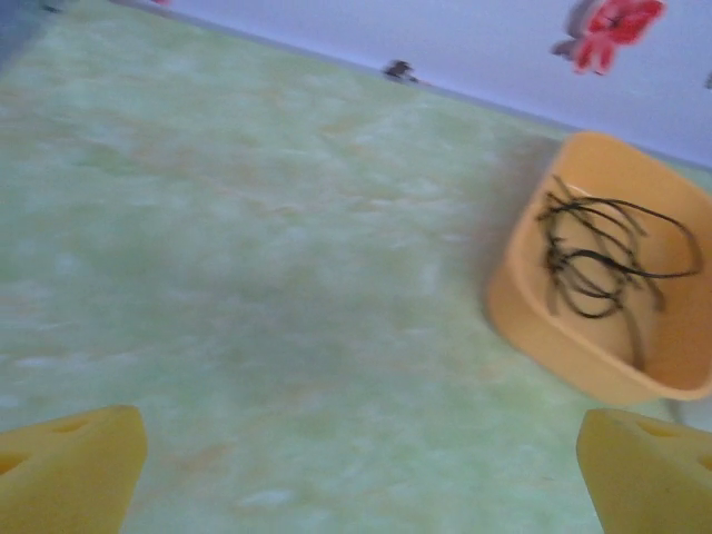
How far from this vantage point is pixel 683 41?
0.465 metres

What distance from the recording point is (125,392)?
0.262 metres

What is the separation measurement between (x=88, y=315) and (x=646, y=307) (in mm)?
449

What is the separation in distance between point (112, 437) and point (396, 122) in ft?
1.390

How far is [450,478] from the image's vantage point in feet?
0.912

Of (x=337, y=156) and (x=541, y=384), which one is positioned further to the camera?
(x=337, y=156)

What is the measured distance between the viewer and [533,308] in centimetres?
28.7

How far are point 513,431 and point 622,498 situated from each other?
241 millimetres

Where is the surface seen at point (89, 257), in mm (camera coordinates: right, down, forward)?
(-186, -6, 302)

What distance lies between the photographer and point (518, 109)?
547 mm

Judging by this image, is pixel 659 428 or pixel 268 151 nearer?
pixel 659 428

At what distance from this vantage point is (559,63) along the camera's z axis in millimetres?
498

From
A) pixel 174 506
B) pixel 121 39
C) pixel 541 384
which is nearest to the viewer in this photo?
pixel 174 506

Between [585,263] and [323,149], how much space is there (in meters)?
0.267

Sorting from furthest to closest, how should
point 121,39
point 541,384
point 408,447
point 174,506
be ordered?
1. point 121,39
2. point 541,384
3. point 408,447
4. point 174,506

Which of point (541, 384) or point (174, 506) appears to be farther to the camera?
point (541, 384)

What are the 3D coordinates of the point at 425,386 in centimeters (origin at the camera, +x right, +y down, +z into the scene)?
(4.9, 8.5, 30.8)

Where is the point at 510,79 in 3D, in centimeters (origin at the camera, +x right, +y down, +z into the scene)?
(18.4, -22.4, 52.0)

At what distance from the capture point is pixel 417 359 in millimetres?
318

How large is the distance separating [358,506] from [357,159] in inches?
11.39

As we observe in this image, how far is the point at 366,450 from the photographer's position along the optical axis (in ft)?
0.905

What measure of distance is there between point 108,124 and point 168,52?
116mm

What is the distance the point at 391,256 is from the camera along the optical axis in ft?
1.186
